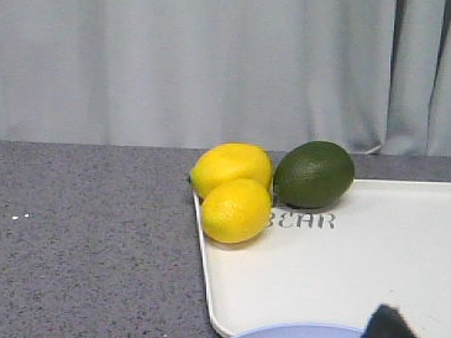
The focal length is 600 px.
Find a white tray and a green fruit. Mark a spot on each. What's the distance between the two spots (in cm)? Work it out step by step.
White tray: at (417, 247), depth ≈ 58.6 cm
Green fruit: at (315, 172), depth ≈ 59.6 cm
Difference in the image plane ≈ 11.9 cm
Depth difference = 59.6 - 58.6 = 1.0 cm
Total distance = √(difference in the image plane² + depth difference²) = √(11.9² + 1.0²) = 11.9 cm
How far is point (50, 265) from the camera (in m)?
0.53
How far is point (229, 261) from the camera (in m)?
0.55
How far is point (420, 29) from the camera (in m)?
0.67
